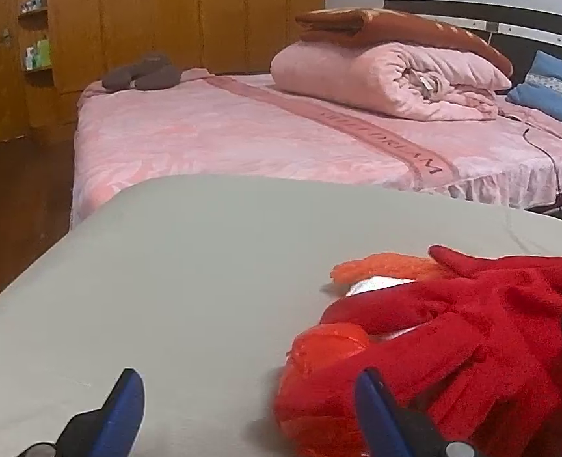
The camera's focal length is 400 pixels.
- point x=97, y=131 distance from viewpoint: 90.5 cm
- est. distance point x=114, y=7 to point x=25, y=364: 302.2 cm
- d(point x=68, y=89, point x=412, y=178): 273.4 cm
